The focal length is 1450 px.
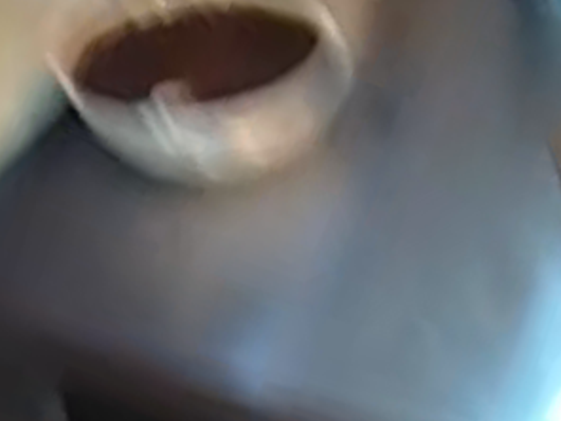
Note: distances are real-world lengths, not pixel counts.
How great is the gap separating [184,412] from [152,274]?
93 mm

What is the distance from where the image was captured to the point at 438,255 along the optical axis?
0.85 m

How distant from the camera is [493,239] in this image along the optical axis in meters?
0.84

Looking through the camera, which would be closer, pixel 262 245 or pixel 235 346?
pixel 235 346

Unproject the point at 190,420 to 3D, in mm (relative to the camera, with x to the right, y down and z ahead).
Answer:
(-50, 117, 834)

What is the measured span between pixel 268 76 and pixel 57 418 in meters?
0.24

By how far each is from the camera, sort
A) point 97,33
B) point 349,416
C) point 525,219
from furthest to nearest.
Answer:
point 97,33 > point 525,219 > point 349,416

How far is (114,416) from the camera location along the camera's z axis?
85.9 centimetres

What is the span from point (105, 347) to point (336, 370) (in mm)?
133

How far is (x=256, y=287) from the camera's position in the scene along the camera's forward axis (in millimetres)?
869

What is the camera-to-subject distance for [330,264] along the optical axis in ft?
2.87

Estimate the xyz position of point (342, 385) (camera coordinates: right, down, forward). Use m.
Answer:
(0.033, 0.092, 0.772)

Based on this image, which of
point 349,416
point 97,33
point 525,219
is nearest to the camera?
point 349,416

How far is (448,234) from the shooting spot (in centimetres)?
85.9

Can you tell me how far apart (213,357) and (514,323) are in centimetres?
16.5

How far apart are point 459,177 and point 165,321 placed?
0.20 meters

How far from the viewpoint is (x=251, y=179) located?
914 millimetres

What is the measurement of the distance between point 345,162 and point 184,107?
10.9cm

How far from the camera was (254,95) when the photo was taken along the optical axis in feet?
3.05

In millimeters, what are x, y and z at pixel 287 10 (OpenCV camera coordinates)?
(4, -131, 952)

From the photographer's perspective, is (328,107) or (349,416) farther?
(328,107)

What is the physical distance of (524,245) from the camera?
0.82 meters

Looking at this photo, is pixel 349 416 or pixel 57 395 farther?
pixel 57 395
